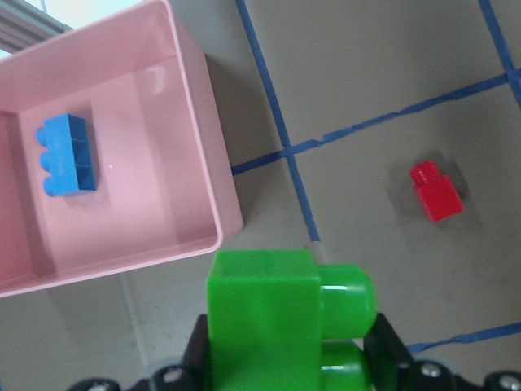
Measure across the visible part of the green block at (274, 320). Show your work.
Physical span ≈ 5.8 cm
Edge pixels: (208, 320), (374, 320)
Span in pixels = 374 - 208 = 166 px
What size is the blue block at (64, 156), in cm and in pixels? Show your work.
Physical span ≈ 9.6 cm
Edge pixels: (59, 115), (70, 194)
Span in pixels = √((70 - 59)² + (194 - 115)²) = 80 px
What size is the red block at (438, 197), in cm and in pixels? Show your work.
Physical span ≈ 5.8 cm
Edge pixels: (421, 163), (448, 217)
Span in pixels = √((448 - 421)² + (217 - 163)²) = 60 px
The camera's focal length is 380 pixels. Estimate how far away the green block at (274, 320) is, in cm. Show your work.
Distance from the camera = focal length × physical span / span in pixels = 380 × 5.8 / 166 = 13.3 cm
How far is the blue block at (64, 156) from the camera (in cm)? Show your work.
Distance from the camera = focal length × physical span / span in pixels = 380 × 9.6 / 80 = 45.6 cm
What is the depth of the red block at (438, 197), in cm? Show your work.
Distance from the camera = focal length × physical span / span in pixels = 380 × 5.8 / 60 = 36.7 cm
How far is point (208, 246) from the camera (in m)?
0.353
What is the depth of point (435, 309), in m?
0.390
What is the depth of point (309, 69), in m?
0.422
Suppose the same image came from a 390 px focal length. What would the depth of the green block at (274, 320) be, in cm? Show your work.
Distance from the camera = focal length × physical span / span in pixels = 390 × 5.8 / 166 = 13.6 cm
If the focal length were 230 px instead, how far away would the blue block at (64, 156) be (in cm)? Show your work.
Distance from the camera = focal length × physical span / span in pixels = 230 × 9.6 / 80 = 27.6 cm
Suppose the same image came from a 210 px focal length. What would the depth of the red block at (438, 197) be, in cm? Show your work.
Distance from the camera = focal length × physical span / span in pixels = 210 × 5.8 / 60 = 20.3 cm
